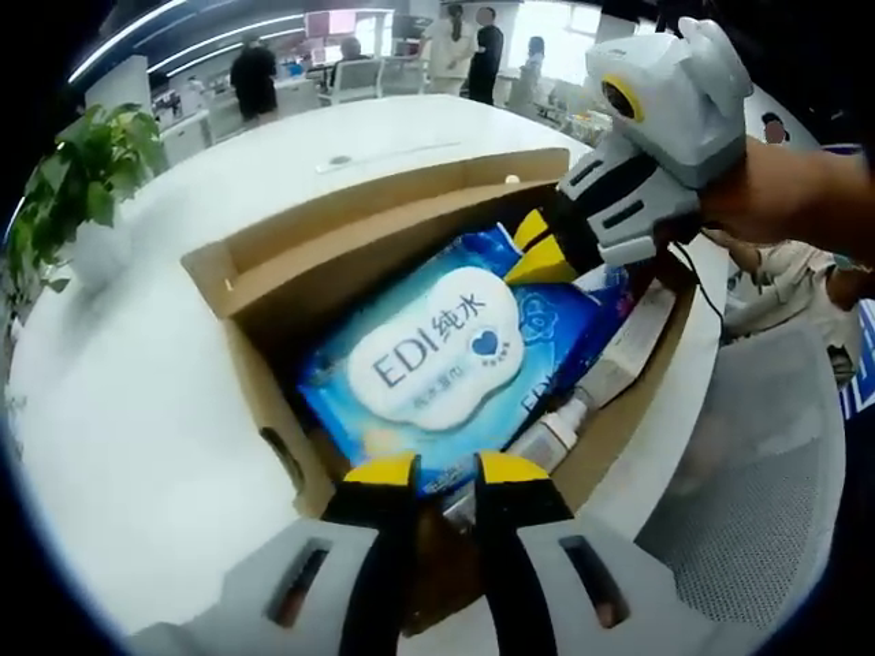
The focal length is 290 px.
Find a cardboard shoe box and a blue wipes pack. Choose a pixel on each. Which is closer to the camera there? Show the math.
Cardboard shoe box: pixel (283, 279), depth ≈ 12.7 cm
Blue wipes pack: pixel (435, 372), depth ≈ 15.3 cm
Depths: 12.7 < 15.3
Closer to the camera: cardboard shoe box
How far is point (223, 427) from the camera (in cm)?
15.5
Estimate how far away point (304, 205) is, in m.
0.240
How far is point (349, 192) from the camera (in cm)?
26.3
